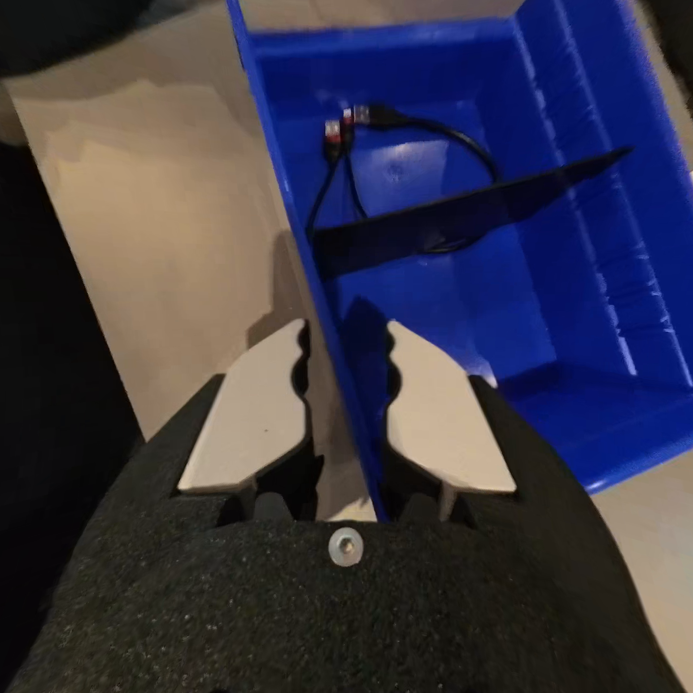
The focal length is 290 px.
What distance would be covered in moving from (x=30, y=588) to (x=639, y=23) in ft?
2.251

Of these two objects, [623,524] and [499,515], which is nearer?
[499,515]

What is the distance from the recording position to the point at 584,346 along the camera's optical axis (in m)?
0.221

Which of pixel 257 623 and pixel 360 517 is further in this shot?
pixel 360 517

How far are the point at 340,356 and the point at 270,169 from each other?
181 mm

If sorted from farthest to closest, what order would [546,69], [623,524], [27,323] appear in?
1. [623,524]
2. [546,69]
3. [27,323]

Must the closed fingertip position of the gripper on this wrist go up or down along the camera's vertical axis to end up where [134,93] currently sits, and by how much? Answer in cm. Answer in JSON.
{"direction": "up", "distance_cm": 17.3}

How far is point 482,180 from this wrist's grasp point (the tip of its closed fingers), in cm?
20.9

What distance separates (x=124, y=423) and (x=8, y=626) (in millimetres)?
108

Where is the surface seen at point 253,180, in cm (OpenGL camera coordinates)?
(-7.0, 12.5, -22.0)

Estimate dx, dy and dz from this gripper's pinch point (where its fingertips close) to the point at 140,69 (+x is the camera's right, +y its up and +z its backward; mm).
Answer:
(-151, 193, -71)

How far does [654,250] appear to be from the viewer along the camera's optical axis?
172 millimetres

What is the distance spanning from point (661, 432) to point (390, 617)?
18.6cm

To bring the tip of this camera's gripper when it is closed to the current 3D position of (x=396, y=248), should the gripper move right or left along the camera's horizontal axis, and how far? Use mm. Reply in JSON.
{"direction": "right", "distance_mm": 34}

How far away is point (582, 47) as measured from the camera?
180mm

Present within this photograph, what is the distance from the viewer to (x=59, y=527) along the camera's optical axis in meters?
0.165

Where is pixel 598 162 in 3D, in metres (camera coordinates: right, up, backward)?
(0.148, 0.108, -0.171)

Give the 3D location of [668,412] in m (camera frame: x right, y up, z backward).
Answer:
(0.177, -0.036, -0.159)

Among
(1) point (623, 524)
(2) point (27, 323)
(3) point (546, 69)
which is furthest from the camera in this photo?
(1) point (623, 524)

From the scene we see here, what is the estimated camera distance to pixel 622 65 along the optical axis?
16.6 cm

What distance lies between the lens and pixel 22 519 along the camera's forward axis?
149mm

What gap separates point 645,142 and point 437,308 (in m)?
0.146

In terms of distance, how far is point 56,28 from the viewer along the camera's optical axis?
19.0 cm

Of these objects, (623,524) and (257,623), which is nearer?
(257,623)

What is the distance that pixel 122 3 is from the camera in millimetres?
200

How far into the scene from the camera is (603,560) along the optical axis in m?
0.050

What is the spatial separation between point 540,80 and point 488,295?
5.92 inches
